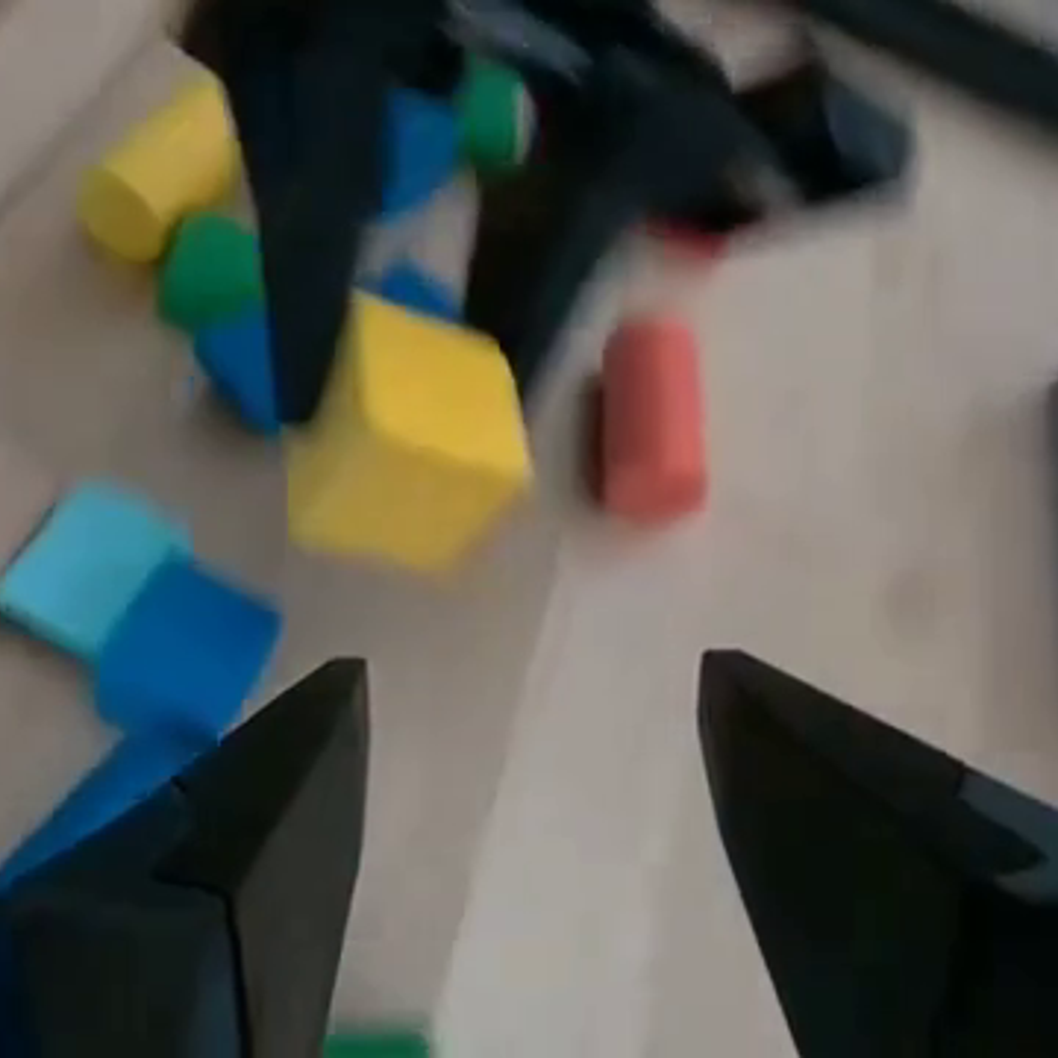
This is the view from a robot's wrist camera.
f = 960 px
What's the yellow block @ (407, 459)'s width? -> 35 mm
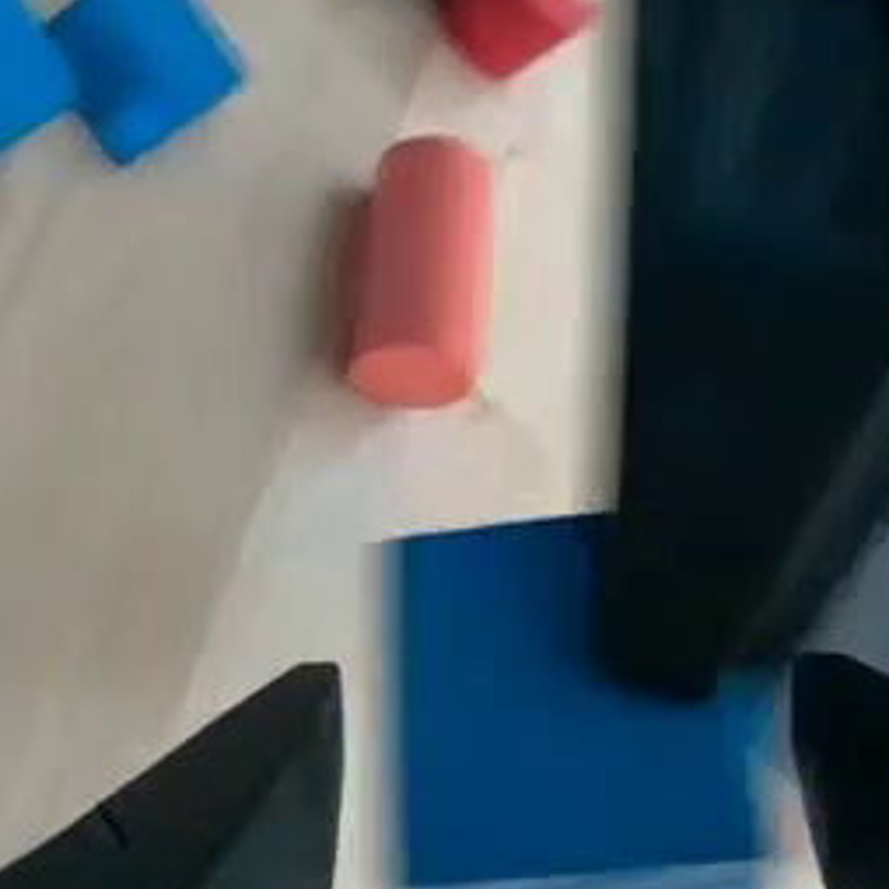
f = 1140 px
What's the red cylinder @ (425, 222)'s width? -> 32 mm
